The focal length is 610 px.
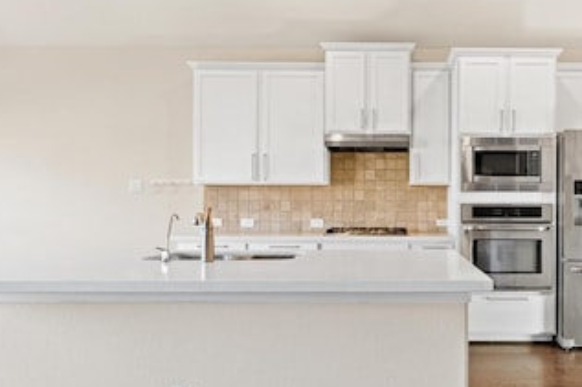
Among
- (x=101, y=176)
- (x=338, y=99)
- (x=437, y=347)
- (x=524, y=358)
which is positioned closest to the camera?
(x=437, y=347)

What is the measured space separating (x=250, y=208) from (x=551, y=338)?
2875mm

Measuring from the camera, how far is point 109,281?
7.81 feet

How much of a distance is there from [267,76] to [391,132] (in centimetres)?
117

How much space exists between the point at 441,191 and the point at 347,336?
323 centimetres

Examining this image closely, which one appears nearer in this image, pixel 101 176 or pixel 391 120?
pixel 391 120

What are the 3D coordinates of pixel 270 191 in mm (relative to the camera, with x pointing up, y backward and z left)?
(15, -5732, 160)

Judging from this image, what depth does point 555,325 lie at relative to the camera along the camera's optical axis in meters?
4.64

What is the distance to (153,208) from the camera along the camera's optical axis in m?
5.94

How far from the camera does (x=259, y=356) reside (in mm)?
2574

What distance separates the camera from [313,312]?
2536mm

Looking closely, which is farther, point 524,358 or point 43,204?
point 43,204

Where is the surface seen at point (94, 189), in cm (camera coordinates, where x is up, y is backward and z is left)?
(3, -603, 175)

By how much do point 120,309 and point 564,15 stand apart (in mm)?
4186

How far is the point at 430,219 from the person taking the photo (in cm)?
549

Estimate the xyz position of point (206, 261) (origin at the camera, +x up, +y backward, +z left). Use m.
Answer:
(-0.31, -2.89, 0.37)

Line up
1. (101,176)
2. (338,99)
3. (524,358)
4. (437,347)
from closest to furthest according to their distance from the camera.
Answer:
(437,347)
(524,358)
(338,99)
(101,176)

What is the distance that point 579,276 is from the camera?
14.8 feet

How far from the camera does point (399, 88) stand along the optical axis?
502 centimetres

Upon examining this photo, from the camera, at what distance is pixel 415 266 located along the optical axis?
2.57 metres

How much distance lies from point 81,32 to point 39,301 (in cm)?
374

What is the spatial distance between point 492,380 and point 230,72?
3.27 meters
